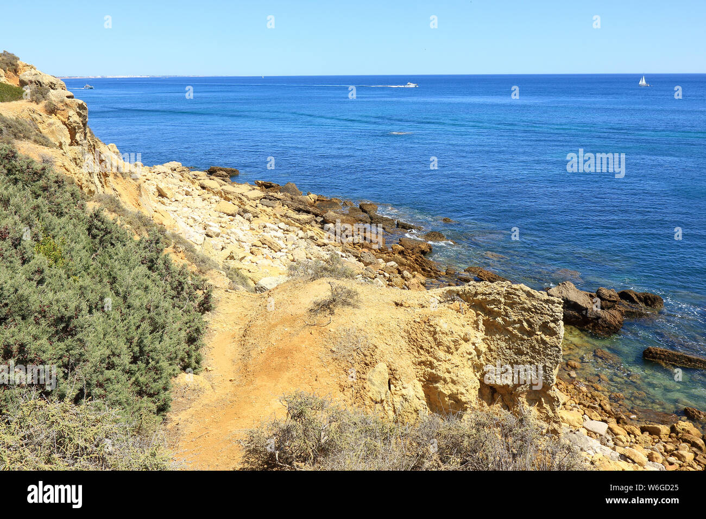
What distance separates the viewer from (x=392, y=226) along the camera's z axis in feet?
89.2

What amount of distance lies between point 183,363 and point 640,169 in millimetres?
45048

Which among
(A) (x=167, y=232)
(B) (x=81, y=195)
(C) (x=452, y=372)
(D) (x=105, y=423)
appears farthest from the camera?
(A) (x=167, y=232)

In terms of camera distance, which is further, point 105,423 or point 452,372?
point 452,372

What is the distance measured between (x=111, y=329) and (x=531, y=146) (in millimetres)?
54153

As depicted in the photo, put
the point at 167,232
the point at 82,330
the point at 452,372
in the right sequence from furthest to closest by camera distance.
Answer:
the point at 167,232
the point at 452,372
the point at 82,330

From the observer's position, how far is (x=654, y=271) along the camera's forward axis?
2094cm

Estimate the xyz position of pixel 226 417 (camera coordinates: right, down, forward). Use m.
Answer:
(-2.23, 2.79, 7.44)

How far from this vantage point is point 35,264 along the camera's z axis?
7207 mm

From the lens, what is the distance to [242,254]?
59.1ft

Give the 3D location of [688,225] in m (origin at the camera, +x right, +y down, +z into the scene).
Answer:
(20.77, -2.14, 26.09)

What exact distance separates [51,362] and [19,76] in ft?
62.6

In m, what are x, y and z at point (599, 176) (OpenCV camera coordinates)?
(23.02, -7.77, 39.28)

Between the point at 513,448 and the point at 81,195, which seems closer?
the point at 513,448

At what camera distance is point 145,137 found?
5644cm

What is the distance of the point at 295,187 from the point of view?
33281mm

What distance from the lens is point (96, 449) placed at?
4992 mm

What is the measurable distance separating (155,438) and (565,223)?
27.5 m

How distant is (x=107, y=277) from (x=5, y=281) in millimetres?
2516

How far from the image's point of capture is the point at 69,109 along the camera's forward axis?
15656 mm

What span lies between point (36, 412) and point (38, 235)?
4755 mm

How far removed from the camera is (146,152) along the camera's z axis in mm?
46375
